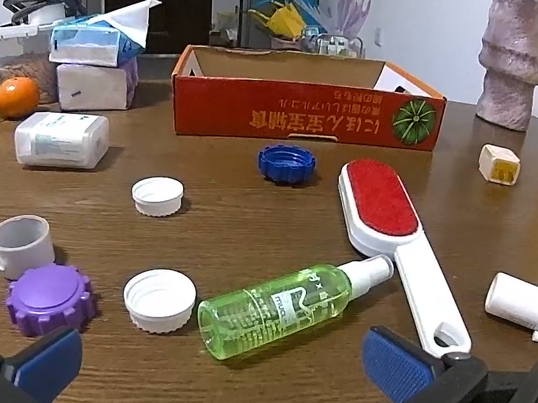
**Taking the green bottle as the fixed target, in which direction, right or left, must the purple cap @ (49, 297) travel within the frame?**
Right

**With the camera as the reference point, is the purple cap @ (49, 297) closer or farther than the red box @ (227, 92)?**
Closer

**To put the red box @ (227, 92) where the purple cap @ (49, 297) is, should it go right or left in the photo?**
Left

**which way does the purple cap @ (49, 297) need to move to get to the white cap @ (158, 297)? left or right?**
Right

**Picture-wise, does getting the purple cap @ (49, 297) to the red box @ (227, 92) require moving it down or up?**
Up

**Is the green bottle narrow enough to fit between gripper fingers opened all the way to 0.02 m?**
No

**Destination is the red box @ (227, 92). Moving the white cap @ (158, 297) there: closer to the camera or farther from the camera?**
Farther

**From the white cap @ (158, 297), which vertical direction in the image leads to the red box @ (227, 92)? Say up or down.**
Up

